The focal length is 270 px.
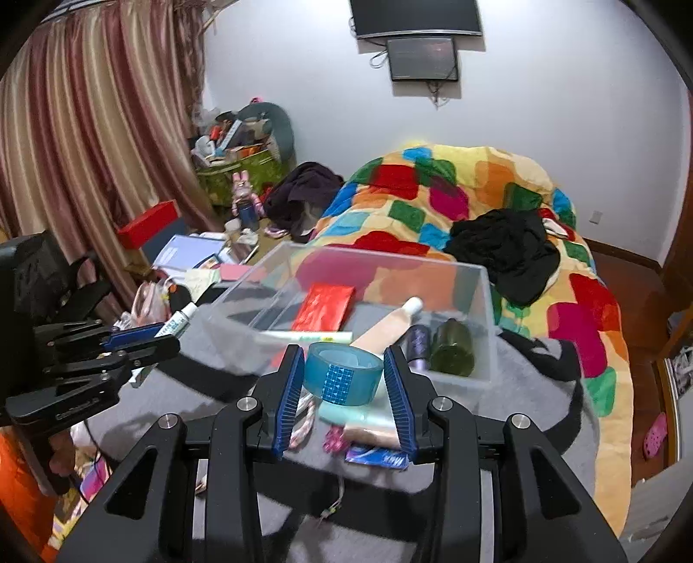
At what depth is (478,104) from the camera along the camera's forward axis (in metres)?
1.13

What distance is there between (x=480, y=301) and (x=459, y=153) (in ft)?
2.33

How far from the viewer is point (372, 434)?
18.2 cm

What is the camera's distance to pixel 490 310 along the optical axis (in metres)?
0.21

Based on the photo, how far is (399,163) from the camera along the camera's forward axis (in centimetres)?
78.5

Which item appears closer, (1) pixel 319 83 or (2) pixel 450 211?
(2) pixel 450 211

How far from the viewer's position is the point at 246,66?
1396 millimetres

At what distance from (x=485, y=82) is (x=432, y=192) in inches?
42.31

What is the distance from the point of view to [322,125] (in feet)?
5.20

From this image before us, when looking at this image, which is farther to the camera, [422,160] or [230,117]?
[230,117]

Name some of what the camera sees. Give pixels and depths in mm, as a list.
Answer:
- dark green jar (451, 347): 208 mm
- small purple bottle (418, 342): 248 mm
- beige tube (386, 325): 291 mm
- red packet (325, 303): 316 mm

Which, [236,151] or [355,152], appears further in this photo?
[355,152]

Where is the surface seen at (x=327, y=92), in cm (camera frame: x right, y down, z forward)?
(-8.5, -128.0, 141.0)

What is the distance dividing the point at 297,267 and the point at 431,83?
1.52m

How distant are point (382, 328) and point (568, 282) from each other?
509 millimetres

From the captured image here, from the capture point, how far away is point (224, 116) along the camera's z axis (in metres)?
1.59

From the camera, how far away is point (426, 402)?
80mm

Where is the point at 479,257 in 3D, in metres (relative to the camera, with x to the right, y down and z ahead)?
(0.320, -0.070, 0.556)
